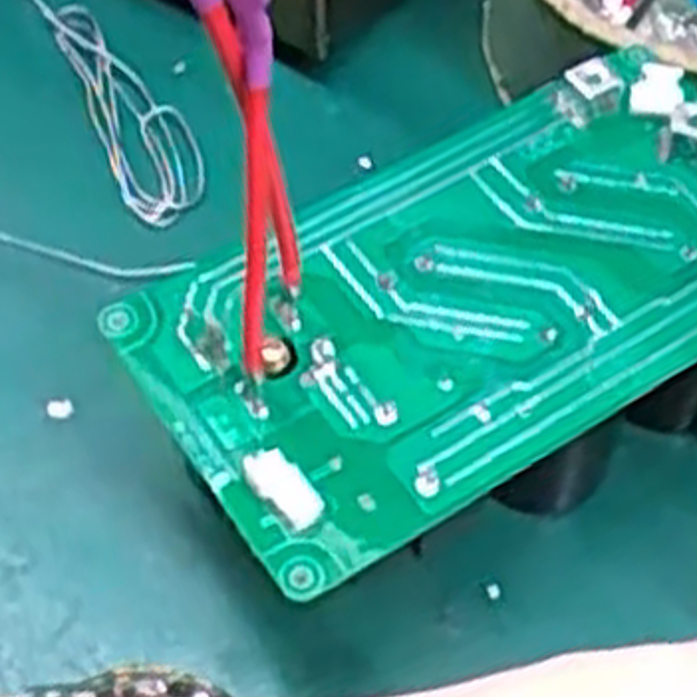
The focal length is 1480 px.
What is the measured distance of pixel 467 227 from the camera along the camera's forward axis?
0.332 m

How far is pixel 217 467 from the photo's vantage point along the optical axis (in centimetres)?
29.7

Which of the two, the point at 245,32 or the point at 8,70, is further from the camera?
the point at 8,70

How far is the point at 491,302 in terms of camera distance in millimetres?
321

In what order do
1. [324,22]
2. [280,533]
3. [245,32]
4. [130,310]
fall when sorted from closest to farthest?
[245,32], [280,533], [130,310], [324,22]

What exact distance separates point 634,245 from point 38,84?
20.8 cm

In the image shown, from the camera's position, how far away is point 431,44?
1.414ft

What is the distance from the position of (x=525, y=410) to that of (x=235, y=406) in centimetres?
5.9

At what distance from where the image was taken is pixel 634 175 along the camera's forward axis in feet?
1.122

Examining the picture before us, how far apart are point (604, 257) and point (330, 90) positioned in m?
0.126

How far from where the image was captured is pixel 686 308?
12.59 inches

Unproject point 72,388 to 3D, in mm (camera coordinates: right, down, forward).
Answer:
(-69, 10, 367)

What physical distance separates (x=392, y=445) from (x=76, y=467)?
0.093 m

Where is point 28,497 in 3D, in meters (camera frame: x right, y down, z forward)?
(-0.076, 0.035, 0.352)

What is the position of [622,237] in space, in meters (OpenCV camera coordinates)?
(0.061, -0.025, 0.331)

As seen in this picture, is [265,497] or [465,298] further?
[465,298]

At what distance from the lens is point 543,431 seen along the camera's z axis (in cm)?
30.2

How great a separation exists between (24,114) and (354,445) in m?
0.202

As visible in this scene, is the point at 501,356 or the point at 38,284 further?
the point at 38,284

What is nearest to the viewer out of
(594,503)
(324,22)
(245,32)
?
(245,32)

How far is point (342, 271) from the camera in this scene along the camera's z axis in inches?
12.75

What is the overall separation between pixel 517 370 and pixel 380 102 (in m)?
0.141

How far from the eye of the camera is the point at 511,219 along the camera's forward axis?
334 mm
